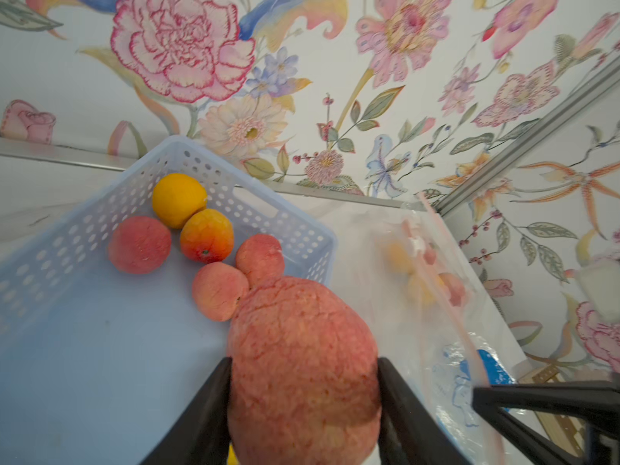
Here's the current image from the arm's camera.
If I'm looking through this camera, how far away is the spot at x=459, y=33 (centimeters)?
around 40.7 centimeters
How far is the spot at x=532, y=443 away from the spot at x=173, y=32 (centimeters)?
around 47.6 centimeters
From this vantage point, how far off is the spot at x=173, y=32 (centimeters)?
around 29.6 centimeters
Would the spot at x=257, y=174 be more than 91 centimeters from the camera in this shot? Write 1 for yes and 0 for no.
0
